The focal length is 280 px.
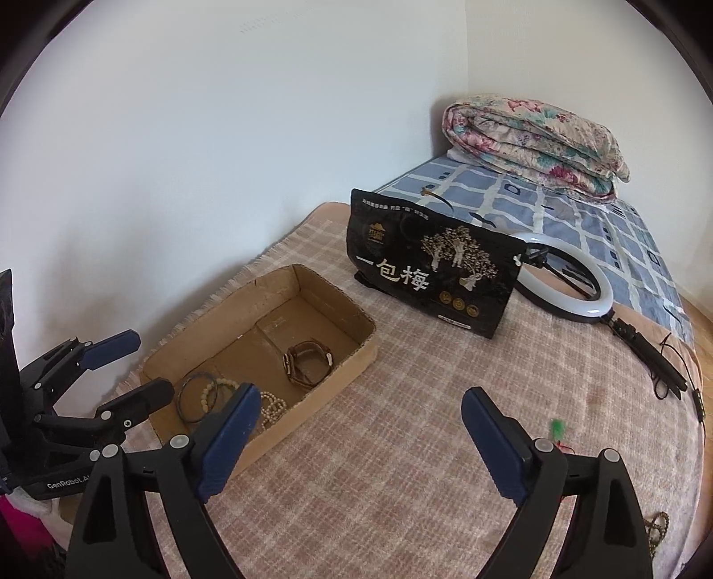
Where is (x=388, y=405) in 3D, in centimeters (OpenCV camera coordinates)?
(3.3, 10.7, 28.8)

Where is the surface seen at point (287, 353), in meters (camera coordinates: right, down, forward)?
(-0.083, 0.052, 0.309)

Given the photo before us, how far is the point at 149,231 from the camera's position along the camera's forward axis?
304 mm

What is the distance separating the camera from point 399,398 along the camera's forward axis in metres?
0.293

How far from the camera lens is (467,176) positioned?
31.50 inches

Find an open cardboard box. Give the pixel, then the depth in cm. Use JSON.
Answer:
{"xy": [357, 352], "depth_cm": 26.6}

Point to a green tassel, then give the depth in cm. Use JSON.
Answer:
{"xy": [556, 431], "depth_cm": 23.4}

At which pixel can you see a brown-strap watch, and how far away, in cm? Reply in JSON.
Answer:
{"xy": [307, 363], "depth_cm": 32.1}

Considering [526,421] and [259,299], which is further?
[259,299]

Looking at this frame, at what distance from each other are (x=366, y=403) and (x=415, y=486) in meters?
0.108

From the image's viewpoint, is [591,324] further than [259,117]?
No

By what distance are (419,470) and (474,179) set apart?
2.869 ft

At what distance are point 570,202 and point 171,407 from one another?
3.889ft

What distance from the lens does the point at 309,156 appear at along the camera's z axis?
503mm

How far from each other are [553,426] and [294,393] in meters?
0.312

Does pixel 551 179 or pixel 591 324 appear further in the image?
pixel 551 179

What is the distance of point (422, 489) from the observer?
220mm

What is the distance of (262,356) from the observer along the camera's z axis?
1.096 feet

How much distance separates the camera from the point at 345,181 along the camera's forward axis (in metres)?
0.629

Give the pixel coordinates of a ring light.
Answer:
[574, 276]

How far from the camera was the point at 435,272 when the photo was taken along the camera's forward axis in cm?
33.9

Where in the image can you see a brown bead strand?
[655,534]
